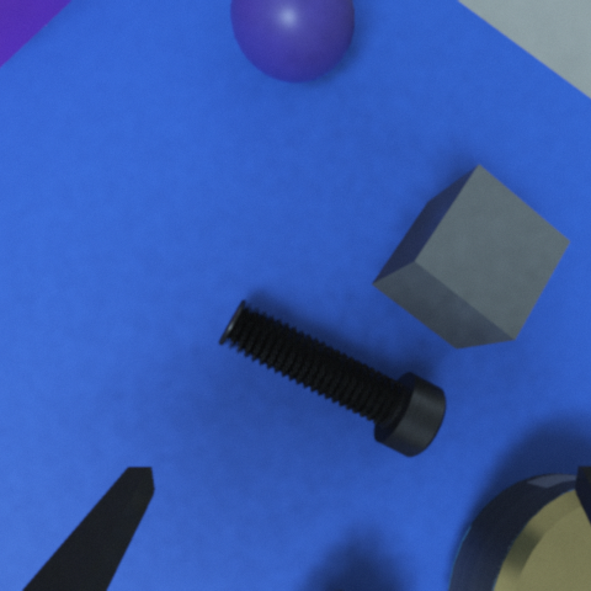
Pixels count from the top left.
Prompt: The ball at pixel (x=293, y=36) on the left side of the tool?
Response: yes

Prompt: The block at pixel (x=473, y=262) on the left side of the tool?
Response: no

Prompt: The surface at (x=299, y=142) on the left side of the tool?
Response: yes

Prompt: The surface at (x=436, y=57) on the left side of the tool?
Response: no

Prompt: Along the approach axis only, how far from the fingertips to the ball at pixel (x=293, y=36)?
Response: ~3.1in

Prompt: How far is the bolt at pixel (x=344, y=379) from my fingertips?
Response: ~1.8in

